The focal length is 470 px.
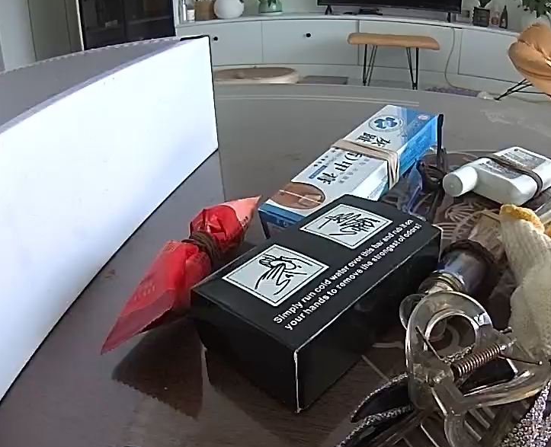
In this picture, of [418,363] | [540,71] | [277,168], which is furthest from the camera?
[540,71]

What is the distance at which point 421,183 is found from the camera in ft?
0.96

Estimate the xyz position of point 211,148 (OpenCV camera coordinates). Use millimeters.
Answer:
(-55, -65, 398)

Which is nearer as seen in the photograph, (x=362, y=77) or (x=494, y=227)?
(x=494, y=227)

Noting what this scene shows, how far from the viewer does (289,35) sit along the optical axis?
9.212 ft

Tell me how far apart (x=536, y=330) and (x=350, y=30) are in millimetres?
2820

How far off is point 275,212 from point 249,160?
135 mm

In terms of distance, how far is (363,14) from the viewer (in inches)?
106.03

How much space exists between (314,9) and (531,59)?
1559 mm

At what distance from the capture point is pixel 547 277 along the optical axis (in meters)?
0.16

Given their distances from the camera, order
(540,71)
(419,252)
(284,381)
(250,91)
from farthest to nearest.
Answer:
(540,71) → (250,91) → (419,252) → (284,381)

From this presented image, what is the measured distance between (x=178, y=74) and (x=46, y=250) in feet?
0.55

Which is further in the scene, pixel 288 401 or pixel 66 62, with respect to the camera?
pixel 66 62

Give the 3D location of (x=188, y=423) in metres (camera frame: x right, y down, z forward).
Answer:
(-0.035, 0.075, 0.166)

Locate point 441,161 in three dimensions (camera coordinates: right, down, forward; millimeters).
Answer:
(123, -50, 338)

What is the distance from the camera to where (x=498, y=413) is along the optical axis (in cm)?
12.1

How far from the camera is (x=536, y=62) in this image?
171.1cm

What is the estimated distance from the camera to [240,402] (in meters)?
0.17

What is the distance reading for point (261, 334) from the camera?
0.16 metres

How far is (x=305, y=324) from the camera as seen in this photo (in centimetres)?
15.9

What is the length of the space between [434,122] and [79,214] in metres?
0.24

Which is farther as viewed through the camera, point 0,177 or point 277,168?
point 277,168

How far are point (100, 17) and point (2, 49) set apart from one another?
1.46m
